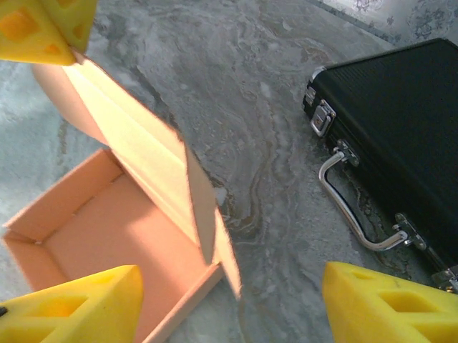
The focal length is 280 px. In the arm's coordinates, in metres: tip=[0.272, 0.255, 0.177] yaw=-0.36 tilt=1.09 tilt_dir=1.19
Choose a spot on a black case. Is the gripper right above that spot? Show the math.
Black case: pixel (390, 103)
Where the gripper would land: (224, 336)
Offset right in the image ≈ 0.171 m
Offset up in the image ≈ 0.200 m
Image right, in the arm's axes = (cos(yaw), sin(yaw)) = (cos(-0.36), sin(-0.36)) = (0.936, -0.352)
Image up, in the arm's axes = (-sin(yaw), cos(yaw)) = (0.352, 0.936)
Move = offset right * image right + offset up * image up = 0.171 * (0.936, -0.352) + 0.200 * (0.352, 0.936) = (0.230, 0.127) m
New position = tip + move = (0.272, 0.255) + (0.230, 0.127) = (0.502, 0.382) m
Length of the move = sqrt(0.230^2 + 0.127^2) = 0.263 m
Lined up (within 0.02 m)? 0.263 >= 0.02, so no
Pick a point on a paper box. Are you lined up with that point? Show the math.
Paper box: pixel (137, 204)
Where the gripper would land: (224, 336)
Offset right in the image ≈ -0.085 m
Offset up in the image ≈ 0.113 m
Image right, in the arm's axes = (cos(yaw), sin(yaw)) = (cos(-0.36), sin(-0.36)) = (0.936, -0.352)
Image up, in the arm's axes = (-sin(yaw), cos(yaw)) = (0.352, 0.936)
Move = offset right * image right + offset up * image up = -0.085 * (0.936, -0.352) + 0.113 * (0.352, 0.936) = (-0.040, 0.136) m
New position = tip + move = (0.272, 0.255) + (-0.040, 0.136) = (0.232, 0.391) m
Length of the move = sqrt((-0.040)^2 + 0.136^2) = 0.142 m
Lined up (within 0.02 m)? 0.142 >= 0.02, so no
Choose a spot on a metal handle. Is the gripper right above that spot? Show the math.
Metal handle: pixel (339, 156)
Where the gripper would land: (224, 336)
Offset right in the image ≈ 0.120 m
Offset up in the image ≈ 0.158 m
Image right, in the arm's axes = (cos(yaw), sin(yaw)) = (cos(-0.36), sin(-0.36)) = (0.936, -0.352)
Image up, in the arm's axes = (-sin(yaw), cos(yaw)) = (0.352, 0.936)
Move = offset right * image right + offset up * image up = 0.120 * (0.936, -0.352) + 0.158 * (0.352, 0.936) = (0.168, 0.106) m
New position = tip + move = (0.272, 0.255) + (0.168, 0.106) = (0.440, 0.361) m
Length of the move = sqrt(0.168^2 + 0.106^2) = 0.199 m
Lined up (within 0.02 m)? 0.199 >= 0.02, so no
